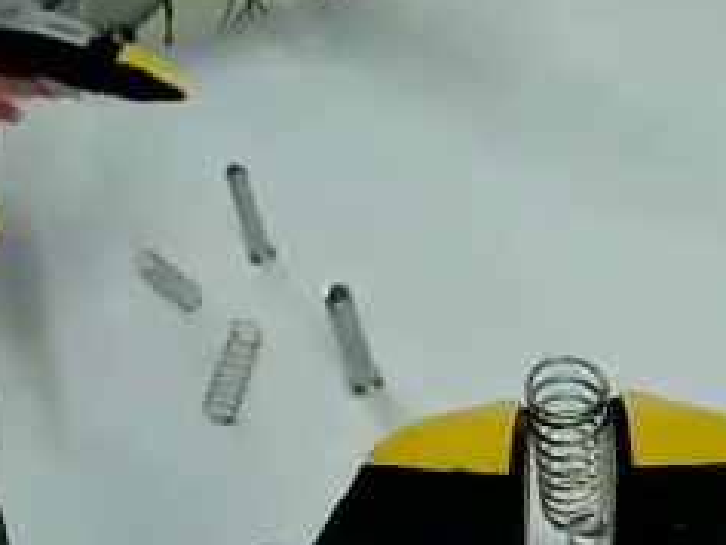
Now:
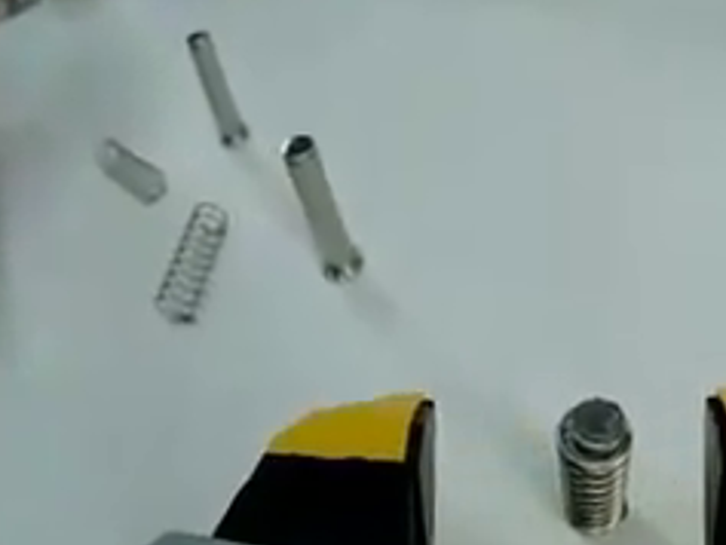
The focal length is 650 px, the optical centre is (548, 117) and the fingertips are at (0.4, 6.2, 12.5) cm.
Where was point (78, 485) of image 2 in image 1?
out of view
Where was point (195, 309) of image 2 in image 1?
[235, 412]
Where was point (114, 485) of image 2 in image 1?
out of view
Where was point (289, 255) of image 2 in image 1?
[317, 370]
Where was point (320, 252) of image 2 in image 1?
[345, 371]
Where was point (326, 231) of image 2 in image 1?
[353, 355]
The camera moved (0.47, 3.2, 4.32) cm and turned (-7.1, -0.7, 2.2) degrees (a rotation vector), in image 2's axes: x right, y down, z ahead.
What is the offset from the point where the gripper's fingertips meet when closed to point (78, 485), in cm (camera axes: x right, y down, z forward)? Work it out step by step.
Match in image 1: out of view, so can't triangulate
Depth ≈ 14.7 cm
Right of the camera ≈ -15.7 cm
Down from the camera ≈ 12.3 cm
From the fingertips = (right, down, depth) - fingertips = (-15.7, 12.3, 14.7) - (0.4, 6.2, 12.5) = (-16.1, 6.1, 2.2) cm
Is that point where the fingertips would close? no
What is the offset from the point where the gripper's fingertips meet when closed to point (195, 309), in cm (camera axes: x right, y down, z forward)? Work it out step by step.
Match in image 1: (235, 412)
Lens distortion: large, but it has little effect on this depth
Without the rotation = (235, 412) rotated by (7.1, 0.7, -2.2) degrees = (269, 329)
Parallax in x = 269 - 195 = 74 px
Pixels from centre = 269 - 548 = -279 px
Depth = (focal length · move right - pixels from centre · move ahead) / parallax = (650 · 0.47 - (-279) · 4.32) / 74 = (305.5 - (-1205.28)) / 74 = 1510.78 / 74 = 20.4 cm
Right of the camera ≈ -12.8 cm
Down from the camera ≈ 7.0 cm
From the fingertips = (right, down, depth) - fingertips = (-12.8, 7.0, 20.4) - (0.4, 6.2, 12.5) = (-13.2, 0.8, 7.9) cm
Is that point where the fingertips would close? no
